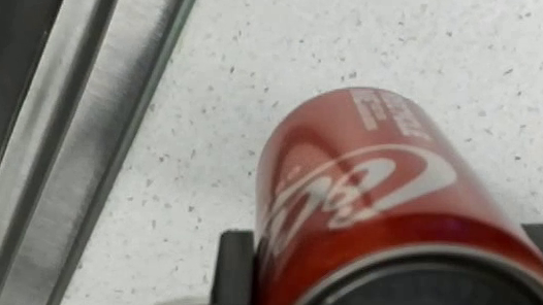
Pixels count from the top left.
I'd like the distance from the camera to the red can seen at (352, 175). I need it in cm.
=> That's 15.5 cm.
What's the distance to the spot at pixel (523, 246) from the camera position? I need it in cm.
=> About 13.6 cm from the camera.
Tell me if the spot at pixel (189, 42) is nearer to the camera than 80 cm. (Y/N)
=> Y.
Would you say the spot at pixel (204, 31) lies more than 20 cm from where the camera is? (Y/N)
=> Y.
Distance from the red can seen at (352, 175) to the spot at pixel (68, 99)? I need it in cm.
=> Around 20.5 cm, point to point.
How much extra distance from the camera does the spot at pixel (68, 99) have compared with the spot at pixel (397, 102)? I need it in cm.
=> It's 12.6 cm farther away.
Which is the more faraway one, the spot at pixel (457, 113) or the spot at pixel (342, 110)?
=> My answer is the spot at pixel (457, 113).
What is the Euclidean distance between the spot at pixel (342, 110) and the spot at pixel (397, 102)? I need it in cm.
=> 1.8 cm or so.
